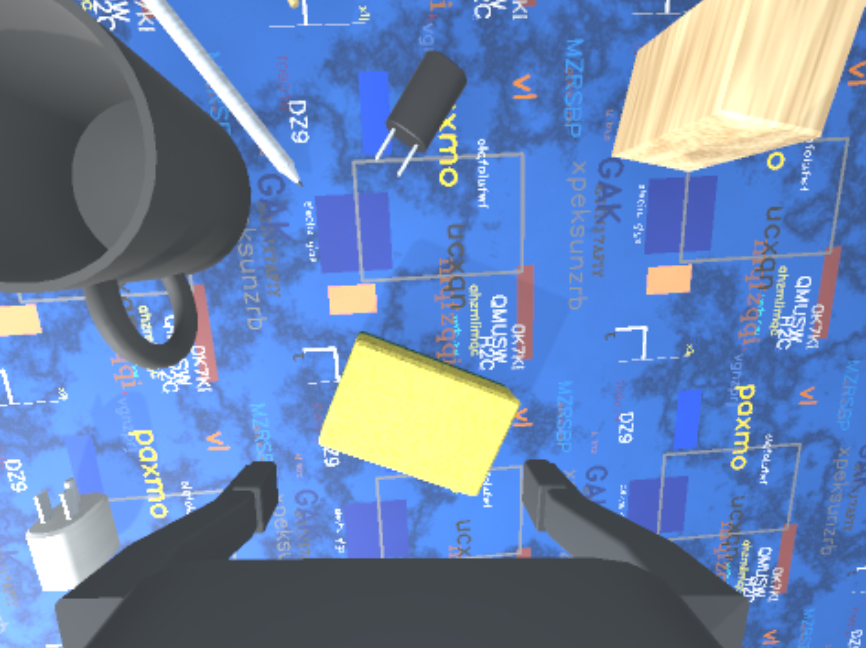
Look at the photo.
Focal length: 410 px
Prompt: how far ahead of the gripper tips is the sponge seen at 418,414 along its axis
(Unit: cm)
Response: 5.3 centimeters

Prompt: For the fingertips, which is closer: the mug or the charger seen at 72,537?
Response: the charger

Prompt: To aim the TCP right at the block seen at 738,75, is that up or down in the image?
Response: up

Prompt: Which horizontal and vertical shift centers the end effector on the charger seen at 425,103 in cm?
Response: right 1.2 centimeters / up 15.1 centimeters

